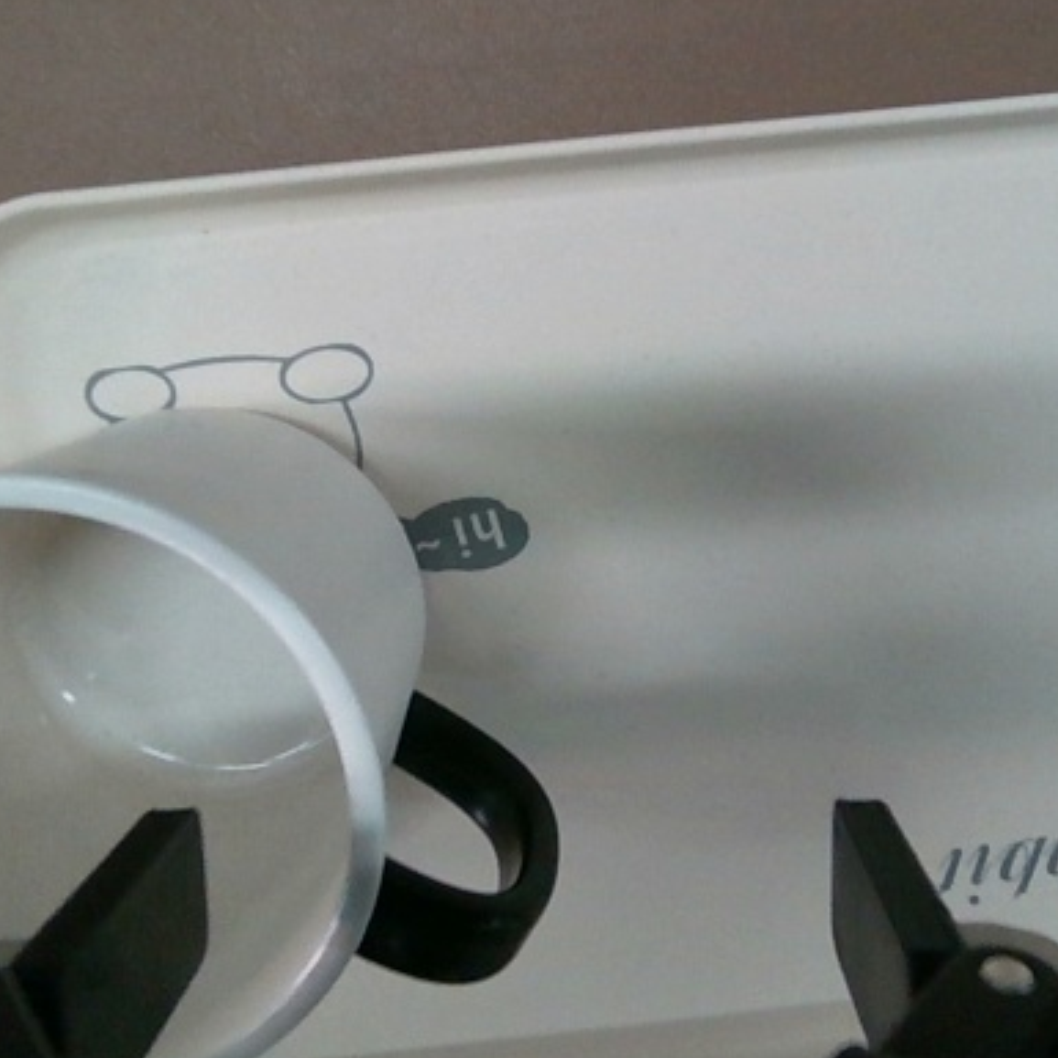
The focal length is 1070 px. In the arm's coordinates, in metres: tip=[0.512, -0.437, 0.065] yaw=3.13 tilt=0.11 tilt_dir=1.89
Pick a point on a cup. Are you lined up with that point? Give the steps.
Cup: pixel (64, 715)
Spot straight below the gripper: (533, 651)
Error right in the image ≈ -0.099 m
Error up in the image ≈ -0.008 m
Image right, in the arm's axes = (cos(yaw), sin(yaw)) = (cos(3.13), sin(3.13)) = (-1.000, 0.012)
Image up, in the arm's axes = (-sin(yaw), cos(yaw)) = (-0.012, -1.000)
Move = error right * image right + error up * image up = -0.099 * (-1.000, 0.012) + (-0.008) * (-0.012, -1.000) = (0.099, 0.007) m
New position = tip + move = (0.512, -0.437) + (0.099, 0.007) = (0.611, -0.430) m
Distance to move = sqrt(0.099^2 + 0.007^2) = 0.099 m
Lined up (within 0.02 m)? 0.099 >= 0.02, so no
